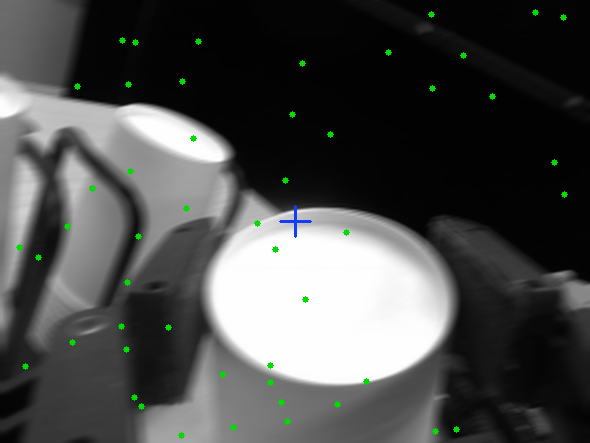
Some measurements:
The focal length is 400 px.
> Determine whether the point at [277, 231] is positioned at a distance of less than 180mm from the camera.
Yes.
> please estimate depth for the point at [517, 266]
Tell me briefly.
Looks like 78mm.
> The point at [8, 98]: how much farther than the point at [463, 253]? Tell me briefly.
Roughly 33mm.
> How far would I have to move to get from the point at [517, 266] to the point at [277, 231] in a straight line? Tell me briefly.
Somewhere around 57mm.
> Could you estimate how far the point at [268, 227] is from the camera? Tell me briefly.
Looks like 107mm.
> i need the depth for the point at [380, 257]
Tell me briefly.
Estimated at 97mm.
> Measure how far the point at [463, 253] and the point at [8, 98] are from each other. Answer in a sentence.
I get 139mm.
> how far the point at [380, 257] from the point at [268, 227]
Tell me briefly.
~30mm
